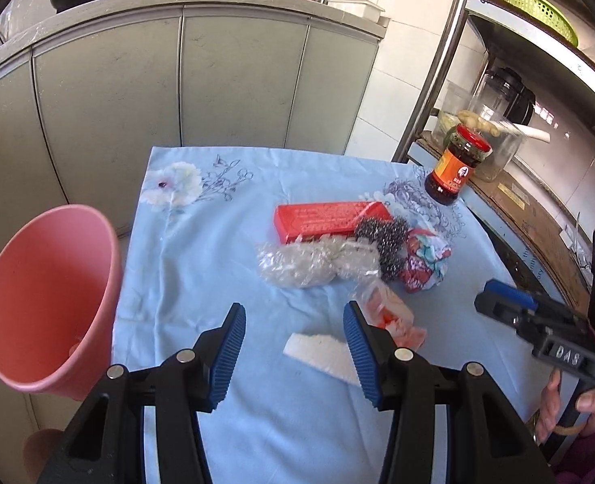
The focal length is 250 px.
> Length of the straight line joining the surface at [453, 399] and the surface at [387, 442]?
approximately 129 mm
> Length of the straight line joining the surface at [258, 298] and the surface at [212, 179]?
approximately 166 mm
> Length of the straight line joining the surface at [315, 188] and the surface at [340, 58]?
approximately 745 mm
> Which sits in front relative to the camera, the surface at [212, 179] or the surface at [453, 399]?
the surface at [453, 399]
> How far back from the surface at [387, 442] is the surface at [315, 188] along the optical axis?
approximately 182 mm
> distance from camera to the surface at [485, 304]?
approximately 147 mm
